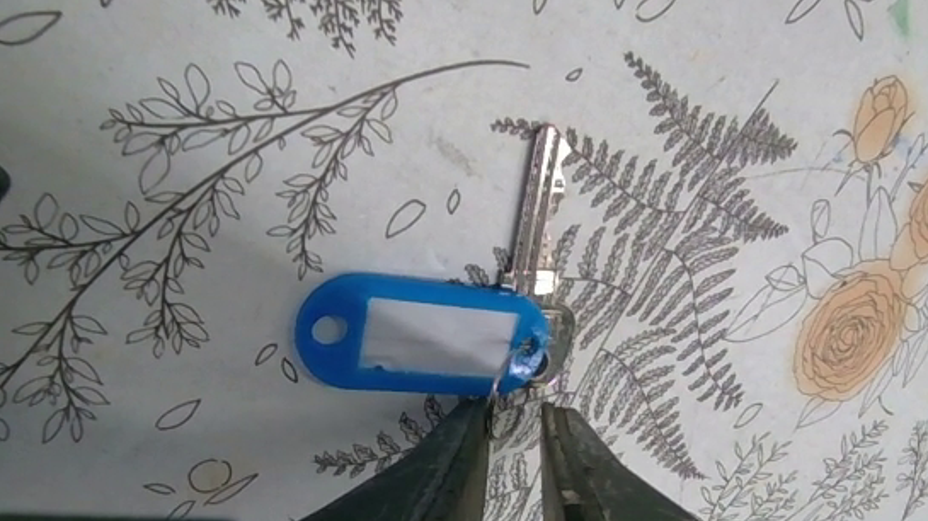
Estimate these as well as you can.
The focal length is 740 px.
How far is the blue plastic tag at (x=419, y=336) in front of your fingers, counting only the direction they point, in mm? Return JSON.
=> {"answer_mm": 5}
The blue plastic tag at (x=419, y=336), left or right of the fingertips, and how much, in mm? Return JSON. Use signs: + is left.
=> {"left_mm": 16}
